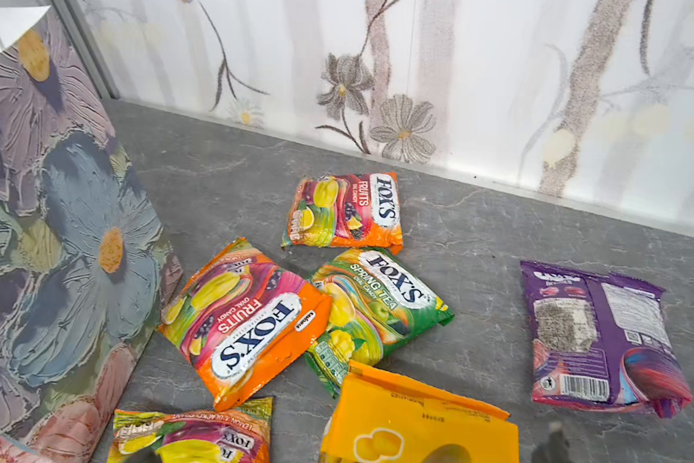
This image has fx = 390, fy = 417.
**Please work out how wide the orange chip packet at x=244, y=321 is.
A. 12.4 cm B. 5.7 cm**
A.

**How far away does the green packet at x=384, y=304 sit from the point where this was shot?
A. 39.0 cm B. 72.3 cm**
A.

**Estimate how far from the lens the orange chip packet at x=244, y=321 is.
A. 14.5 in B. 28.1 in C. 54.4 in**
A.

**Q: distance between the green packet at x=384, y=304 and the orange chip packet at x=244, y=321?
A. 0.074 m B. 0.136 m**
B.

